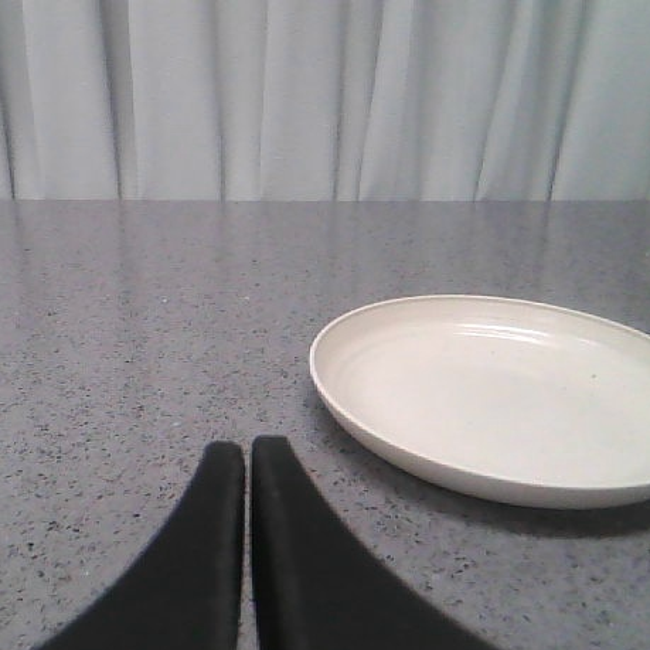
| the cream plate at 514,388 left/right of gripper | right |
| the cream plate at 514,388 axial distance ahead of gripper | 9.0 inches |
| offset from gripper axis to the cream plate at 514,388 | 5.8 inches to the right / 4.1 inches down |
